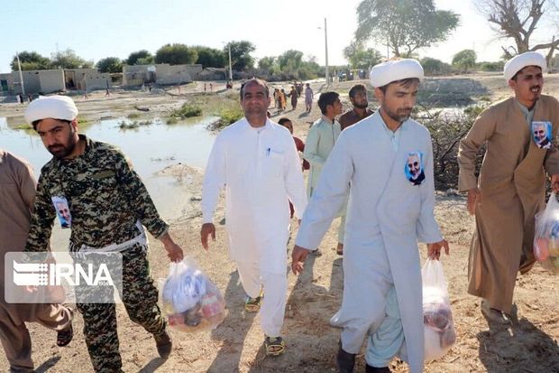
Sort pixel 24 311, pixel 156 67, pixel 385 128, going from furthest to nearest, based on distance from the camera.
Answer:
1. pixel 156 67
2. pixel 24 311
3. pixel 385 128

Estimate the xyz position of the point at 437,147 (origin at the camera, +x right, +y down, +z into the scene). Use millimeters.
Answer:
(2582, -633, 7750)

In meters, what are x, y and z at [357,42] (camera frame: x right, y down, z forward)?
(9.43, -17.33, 57.41)

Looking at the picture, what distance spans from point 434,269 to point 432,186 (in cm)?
58

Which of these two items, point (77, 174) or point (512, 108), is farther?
point (512, 108)

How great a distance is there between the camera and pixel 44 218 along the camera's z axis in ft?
9.44

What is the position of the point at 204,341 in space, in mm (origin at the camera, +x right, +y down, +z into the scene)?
(-575, 1185, 3631)

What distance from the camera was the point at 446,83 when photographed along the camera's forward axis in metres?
32.3

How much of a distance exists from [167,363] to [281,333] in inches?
34.7

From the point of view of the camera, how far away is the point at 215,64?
248ft

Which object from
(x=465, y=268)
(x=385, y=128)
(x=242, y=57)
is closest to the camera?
(x=385, y=128)

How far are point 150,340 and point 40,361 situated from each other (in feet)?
2.57

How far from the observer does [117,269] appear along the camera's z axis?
295 centimetres

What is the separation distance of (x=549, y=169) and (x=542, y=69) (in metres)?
0.73

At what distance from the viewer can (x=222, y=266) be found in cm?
509

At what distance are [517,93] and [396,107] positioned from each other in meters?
1.40

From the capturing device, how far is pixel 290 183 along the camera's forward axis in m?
3.66

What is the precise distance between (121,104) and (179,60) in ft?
113

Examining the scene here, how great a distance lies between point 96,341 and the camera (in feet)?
9.32

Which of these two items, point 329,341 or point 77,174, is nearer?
point 77,174

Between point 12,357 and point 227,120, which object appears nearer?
point 12,357

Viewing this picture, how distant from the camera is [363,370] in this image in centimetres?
310

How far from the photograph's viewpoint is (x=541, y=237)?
3373 millimetres
